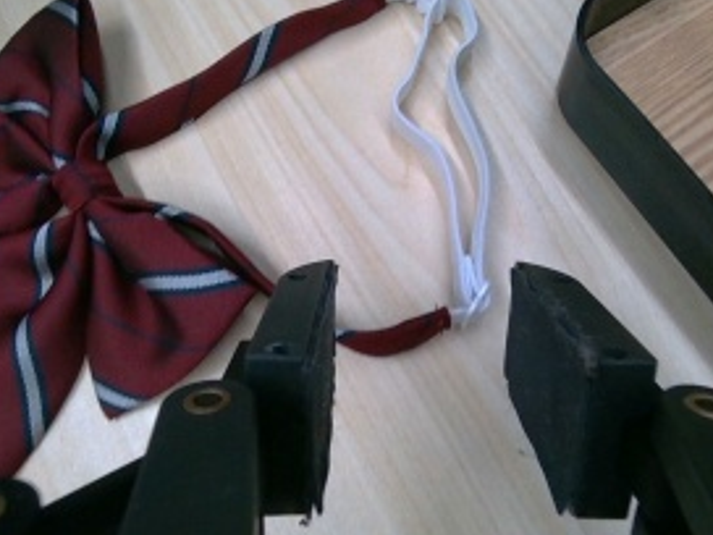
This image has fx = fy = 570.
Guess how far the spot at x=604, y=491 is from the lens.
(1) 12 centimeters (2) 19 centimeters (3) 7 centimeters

3

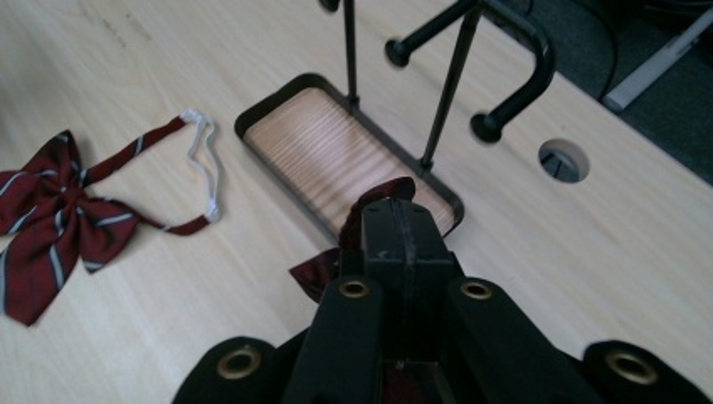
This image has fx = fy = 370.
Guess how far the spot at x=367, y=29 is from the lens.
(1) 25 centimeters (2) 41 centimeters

2

